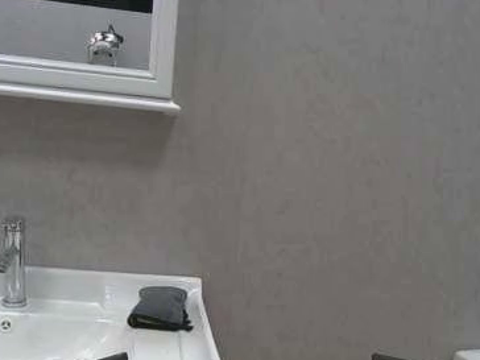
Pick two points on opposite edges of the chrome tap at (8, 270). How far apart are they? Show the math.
Physical size ≈ 19.0 cm
Opposite edges: (8, 216), (9, 306)
Size in the image = √((9 - 8)² + (306 - 216)²) = 90 px
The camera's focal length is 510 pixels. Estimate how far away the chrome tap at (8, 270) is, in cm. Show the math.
Depth = focal length × physical size / size in the image = 510 × 19.0 / 90 = 107.7 cm
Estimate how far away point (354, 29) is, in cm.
112.3
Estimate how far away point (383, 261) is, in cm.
123.7
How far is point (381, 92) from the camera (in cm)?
116.0
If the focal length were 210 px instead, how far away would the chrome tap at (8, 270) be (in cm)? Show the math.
Depth = focal length × physical size / size in the image = 210 × 19.0 / 90 = 44.3 cm
